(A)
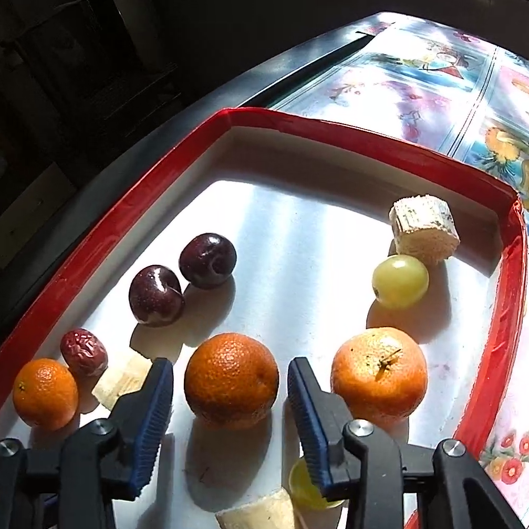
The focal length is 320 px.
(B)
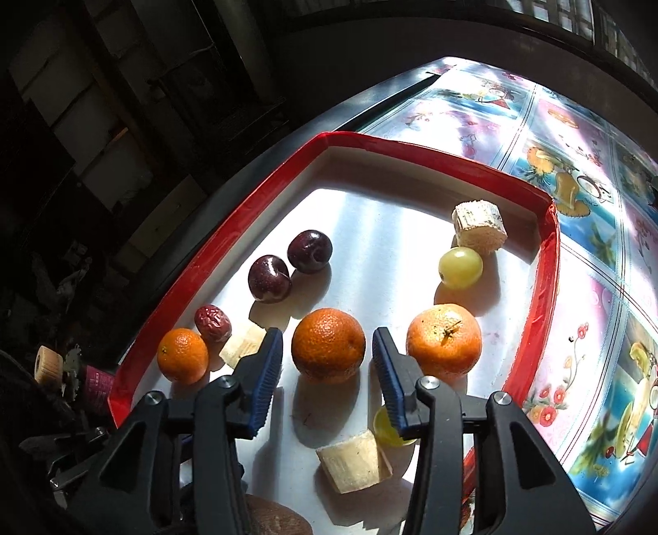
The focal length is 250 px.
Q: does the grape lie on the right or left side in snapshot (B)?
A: right
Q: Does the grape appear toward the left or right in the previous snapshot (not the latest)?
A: right
